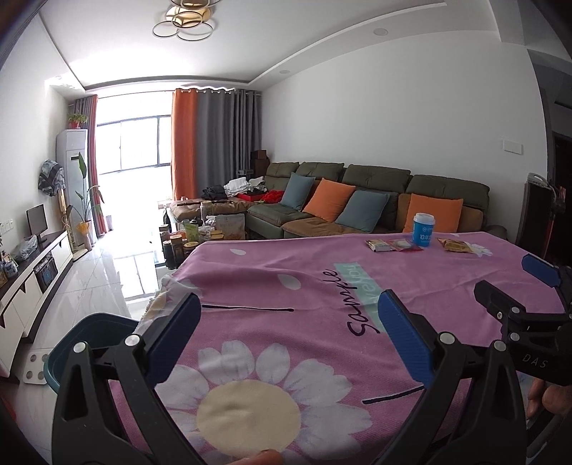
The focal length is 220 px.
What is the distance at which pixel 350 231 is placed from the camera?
1618 mm

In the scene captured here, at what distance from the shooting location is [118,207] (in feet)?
11.390

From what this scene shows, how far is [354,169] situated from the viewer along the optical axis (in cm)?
207.0

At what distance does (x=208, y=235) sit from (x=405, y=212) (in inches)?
55.12

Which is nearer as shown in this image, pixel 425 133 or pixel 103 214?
pixel 425 133

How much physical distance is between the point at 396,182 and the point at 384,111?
0.807 m

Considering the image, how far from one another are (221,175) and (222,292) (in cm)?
365.3

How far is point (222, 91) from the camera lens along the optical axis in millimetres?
3151

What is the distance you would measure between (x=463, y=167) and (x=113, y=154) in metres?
5.571

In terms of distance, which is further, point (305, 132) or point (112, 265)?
point (305, 132)

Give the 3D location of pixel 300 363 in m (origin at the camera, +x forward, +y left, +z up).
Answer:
(0.177, -0.011, -0.123)

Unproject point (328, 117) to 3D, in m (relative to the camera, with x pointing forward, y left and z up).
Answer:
(2.451, -0.501, 1.421)

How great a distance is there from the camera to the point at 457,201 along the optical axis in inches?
45.31

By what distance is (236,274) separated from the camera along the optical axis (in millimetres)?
336

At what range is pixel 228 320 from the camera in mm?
242

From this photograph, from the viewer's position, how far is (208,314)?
24.7 cm

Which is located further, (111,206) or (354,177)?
(111,206)

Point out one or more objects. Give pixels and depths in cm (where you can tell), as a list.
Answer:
- teal bin (89,333)
- pink daisy cloth (286,322): 24.6 cm
